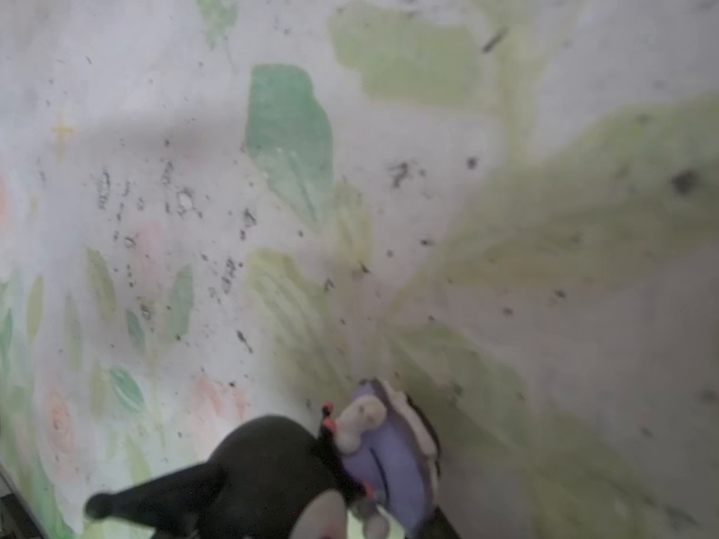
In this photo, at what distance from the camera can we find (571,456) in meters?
0.085

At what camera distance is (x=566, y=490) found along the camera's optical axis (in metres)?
0.086

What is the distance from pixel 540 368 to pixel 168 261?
0.139 meters

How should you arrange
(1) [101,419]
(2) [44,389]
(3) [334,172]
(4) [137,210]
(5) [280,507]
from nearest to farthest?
(5) [280,507] → (3) [334,172] → (4) [137,210] → (1) [101,419] → (2) [44,389]

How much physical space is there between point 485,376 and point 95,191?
20.1 cm

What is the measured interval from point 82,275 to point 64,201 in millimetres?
45

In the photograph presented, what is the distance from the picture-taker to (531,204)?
0.088 meters

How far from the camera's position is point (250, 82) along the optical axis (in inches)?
5.03

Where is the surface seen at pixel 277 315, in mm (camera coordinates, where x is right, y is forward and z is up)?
(-27, 126, -15)

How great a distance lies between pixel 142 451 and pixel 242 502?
0.142 meters

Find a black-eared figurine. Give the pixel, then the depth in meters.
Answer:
(275, 506), 0.071 meters

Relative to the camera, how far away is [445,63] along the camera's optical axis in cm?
9.6

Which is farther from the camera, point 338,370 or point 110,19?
point 110,19

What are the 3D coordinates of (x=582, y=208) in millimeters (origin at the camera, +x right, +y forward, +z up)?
(42, 83, 10)

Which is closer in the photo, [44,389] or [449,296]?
[449,296]

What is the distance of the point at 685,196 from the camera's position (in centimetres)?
7.6

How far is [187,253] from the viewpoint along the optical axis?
0.150m

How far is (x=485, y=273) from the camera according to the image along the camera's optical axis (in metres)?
0.093
